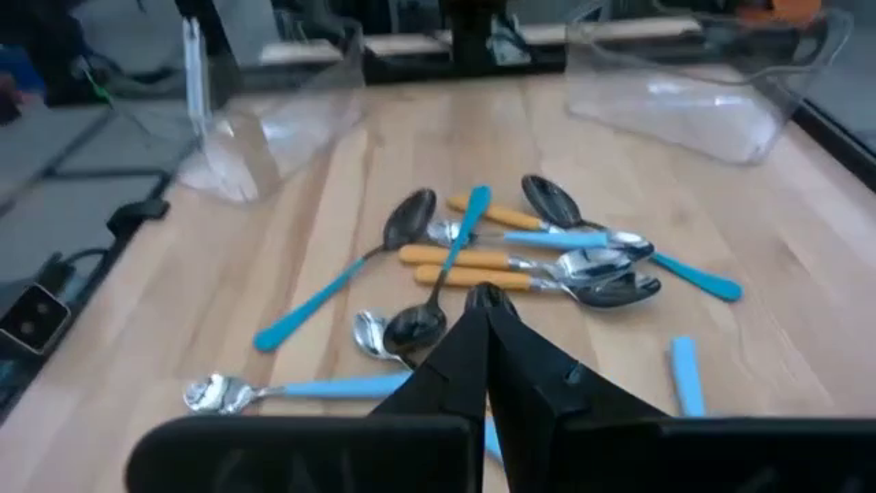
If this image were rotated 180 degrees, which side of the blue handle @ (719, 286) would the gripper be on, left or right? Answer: right
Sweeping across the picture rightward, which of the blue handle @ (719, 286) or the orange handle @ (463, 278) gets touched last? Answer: the blue handle
